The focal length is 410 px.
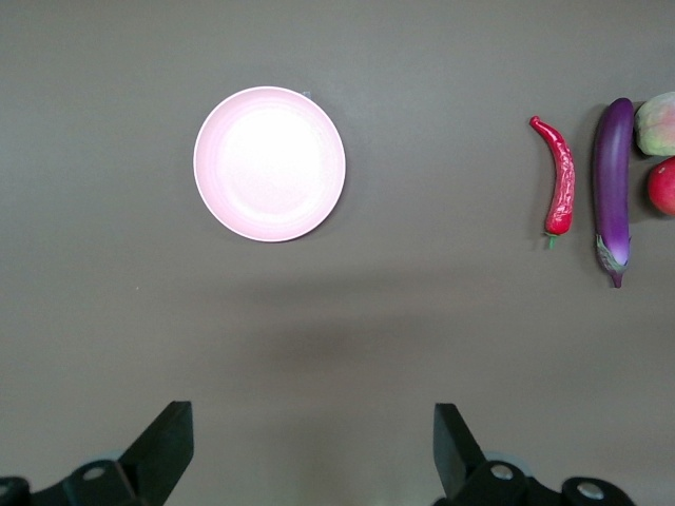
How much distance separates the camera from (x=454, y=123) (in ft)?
1.784

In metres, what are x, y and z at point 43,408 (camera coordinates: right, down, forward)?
(-0.449, 0.228, 0.613)

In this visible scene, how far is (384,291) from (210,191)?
0.897 feet

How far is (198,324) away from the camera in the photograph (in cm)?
59.0

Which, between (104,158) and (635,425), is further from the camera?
(635,425)

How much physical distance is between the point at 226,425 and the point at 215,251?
0.876 feet

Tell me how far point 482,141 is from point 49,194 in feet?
1.961

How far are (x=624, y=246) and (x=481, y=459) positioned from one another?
548mm

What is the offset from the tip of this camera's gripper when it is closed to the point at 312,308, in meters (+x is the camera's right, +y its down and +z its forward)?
(-0.030, 0.010, 0.421)

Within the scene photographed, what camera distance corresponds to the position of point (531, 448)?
2.042 feet

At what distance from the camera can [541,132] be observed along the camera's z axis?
54.1 centimetres

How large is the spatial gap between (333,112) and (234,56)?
14.7 centimetres

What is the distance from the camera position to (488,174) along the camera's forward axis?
555 mm

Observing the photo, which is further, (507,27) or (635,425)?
(635,425)

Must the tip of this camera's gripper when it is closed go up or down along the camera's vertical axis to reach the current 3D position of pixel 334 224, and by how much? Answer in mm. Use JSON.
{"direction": "up", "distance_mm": 109}

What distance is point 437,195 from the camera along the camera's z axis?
55.9 centimetres

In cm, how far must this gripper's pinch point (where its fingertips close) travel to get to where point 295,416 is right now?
48.7

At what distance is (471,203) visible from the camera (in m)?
0.562

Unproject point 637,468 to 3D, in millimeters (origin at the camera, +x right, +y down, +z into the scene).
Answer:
(459, 327, 628)

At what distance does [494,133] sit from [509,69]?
0.083 meters

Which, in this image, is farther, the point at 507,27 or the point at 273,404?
the point at 273,404

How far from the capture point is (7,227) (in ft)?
1.859

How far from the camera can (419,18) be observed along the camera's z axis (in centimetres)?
52.2

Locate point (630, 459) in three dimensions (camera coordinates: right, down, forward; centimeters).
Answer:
(44.6, 31.1, 62.6)

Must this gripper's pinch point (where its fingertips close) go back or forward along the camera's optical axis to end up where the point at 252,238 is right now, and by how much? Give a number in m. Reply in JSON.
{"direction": "forward", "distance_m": 0.383}
